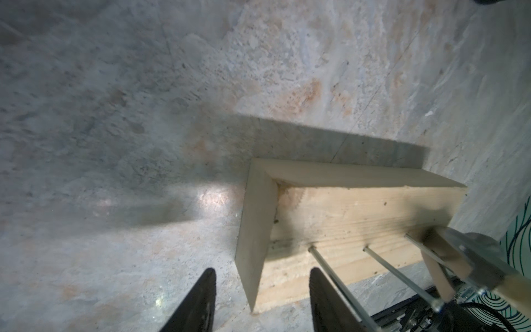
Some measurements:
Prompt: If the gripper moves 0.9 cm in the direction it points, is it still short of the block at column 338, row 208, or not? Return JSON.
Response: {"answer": true}

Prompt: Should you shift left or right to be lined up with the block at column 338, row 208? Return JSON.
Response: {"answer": "right"}

